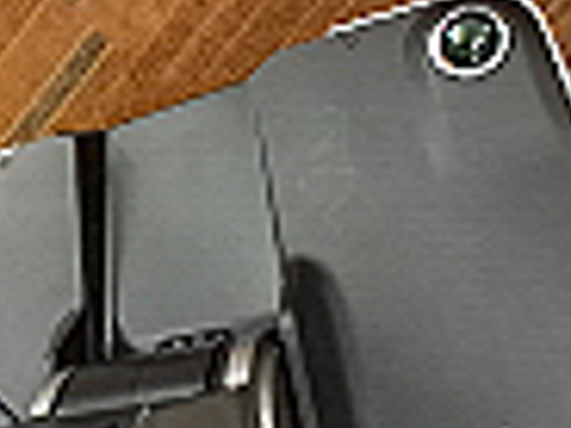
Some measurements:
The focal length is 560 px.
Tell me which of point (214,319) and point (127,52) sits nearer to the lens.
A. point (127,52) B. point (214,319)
B
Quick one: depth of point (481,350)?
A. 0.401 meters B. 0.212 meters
A
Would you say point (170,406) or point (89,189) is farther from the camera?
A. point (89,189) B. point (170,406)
A
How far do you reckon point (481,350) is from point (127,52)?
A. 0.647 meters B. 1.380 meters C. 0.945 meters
A
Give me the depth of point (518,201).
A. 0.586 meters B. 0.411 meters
B
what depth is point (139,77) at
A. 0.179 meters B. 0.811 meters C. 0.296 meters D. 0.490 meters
B
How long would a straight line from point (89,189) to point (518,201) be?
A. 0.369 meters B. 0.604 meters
A
